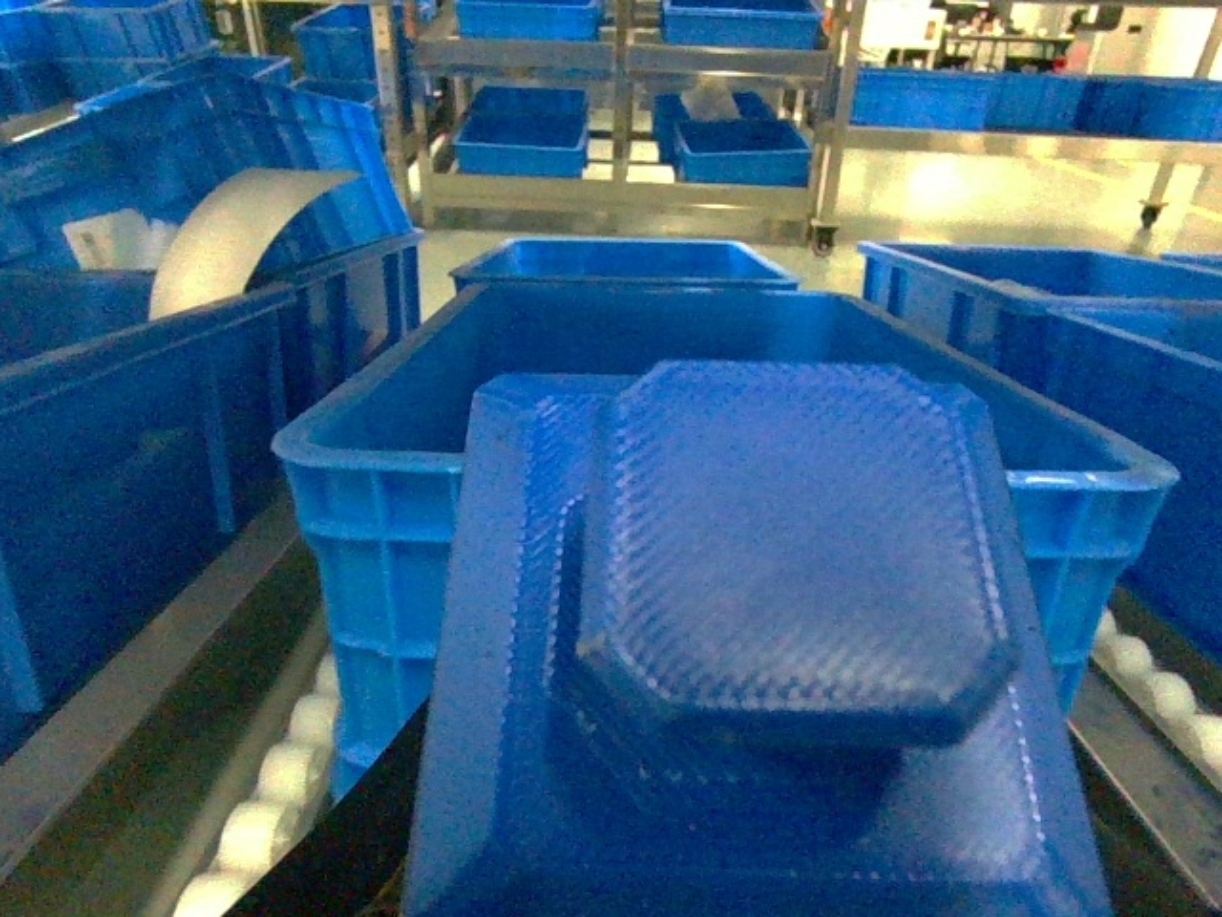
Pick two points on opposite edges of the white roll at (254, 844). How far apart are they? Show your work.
True span: about 2.9 cm
Endpoints: (248, 872), (266, 800)
Span in the image = sqrt((266 - 248)^2 + (872 - 800)^2) = 74 px
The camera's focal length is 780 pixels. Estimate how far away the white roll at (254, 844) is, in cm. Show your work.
Distance = focal length * true span / span in the image = 780 * 2.9 / 74 = 30.6 cm
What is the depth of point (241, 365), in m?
0.548
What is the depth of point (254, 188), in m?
0.604
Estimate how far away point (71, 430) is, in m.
0.370
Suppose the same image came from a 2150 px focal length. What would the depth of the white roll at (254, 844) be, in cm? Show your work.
Distance = focal length * true span / span in the image = 2150 * 2.9 / 74 = 84.3 cm
